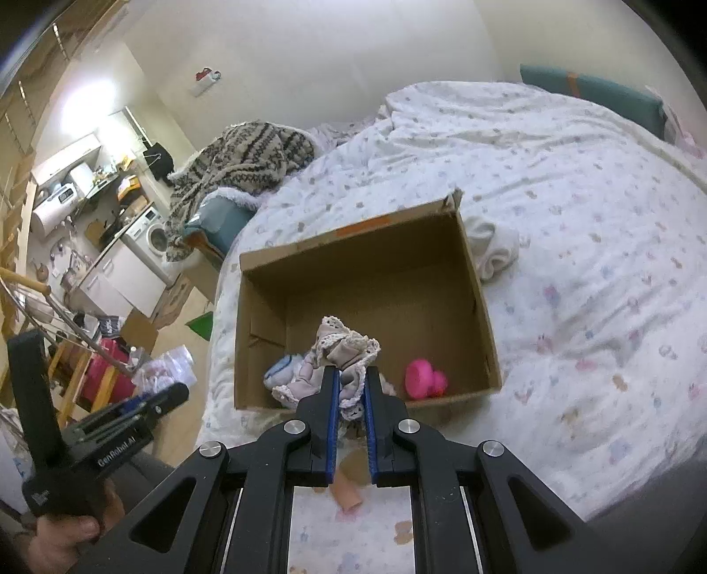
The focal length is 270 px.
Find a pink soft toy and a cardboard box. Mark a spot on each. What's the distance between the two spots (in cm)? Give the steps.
Pink soft toy: at (423, 381), depth ≈ 27.2 cm
Cardboard box: at (396, 276), depth ≈ 36.8 cm
Offset across the image ≈ 12.1 cm
Depth offset = 36.8 − 27.2 = 9.6 cm
Distance = √(offset across the image² + depth offset²) = √(12.1² + 9.6²) = 15.4 cm
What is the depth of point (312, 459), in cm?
6.6
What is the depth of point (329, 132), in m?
1.278
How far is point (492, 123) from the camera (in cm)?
75.0
